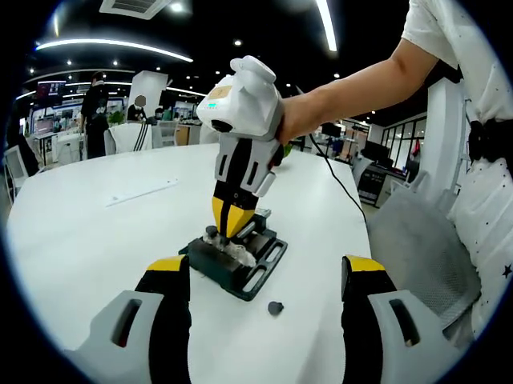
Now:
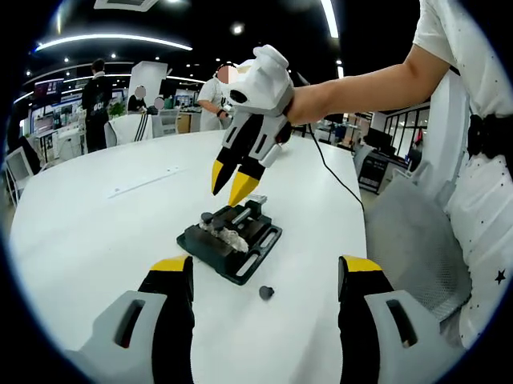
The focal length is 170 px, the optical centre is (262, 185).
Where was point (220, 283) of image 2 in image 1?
[226, 298]
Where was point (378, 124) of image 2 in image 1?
[375, 137]
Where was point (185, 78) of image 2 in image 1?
[185, 89]
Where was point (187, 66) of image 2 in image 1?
[187, 77]
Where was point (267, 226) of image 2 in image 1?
[272, 240]
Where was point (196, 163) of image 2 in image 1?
[197, 175]
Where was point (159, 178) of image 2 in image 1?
[159, 189]
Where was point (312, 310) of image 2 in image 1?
[322, 323]
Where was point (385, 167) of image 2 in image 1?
[383, 179]
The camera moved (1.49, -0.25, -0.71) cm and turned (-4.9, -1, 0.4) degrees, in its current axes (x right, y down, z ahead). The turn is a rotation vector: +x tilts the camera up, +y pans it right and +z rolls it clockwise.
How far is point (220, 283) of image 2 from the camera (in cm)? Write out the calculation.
Same point in image 1: (226, 298)
Lens distortion: too large to triangulate
Estimated depth ≈ 20.0 cm
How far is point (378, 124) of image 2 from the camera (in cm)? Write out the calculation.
Same point in image 1: (375, 137)
Lens distortion: too large to triangulate
Estimated depth ≈ 528.1 cm
